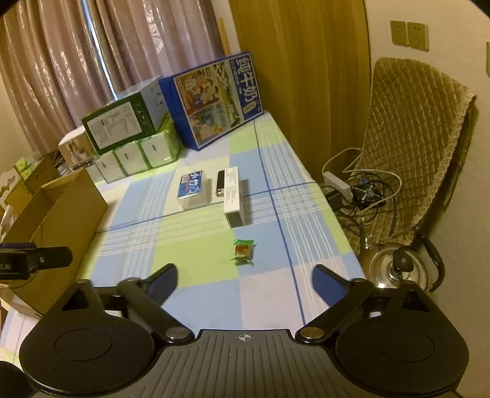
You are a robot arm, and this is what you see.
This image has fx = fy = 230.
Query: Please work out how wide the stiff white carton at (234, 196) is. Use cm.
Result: Approximately 3.3 centimeters.
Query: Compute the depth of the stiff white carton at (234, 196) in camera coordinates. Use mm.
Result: 392 millimeters from the camera.
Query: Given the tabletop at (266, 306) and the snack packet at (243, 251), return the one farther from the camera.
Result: That's the snack packet.
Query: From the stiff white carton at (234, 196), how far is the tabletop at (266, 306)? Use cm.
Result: approx 19.3 centimeters
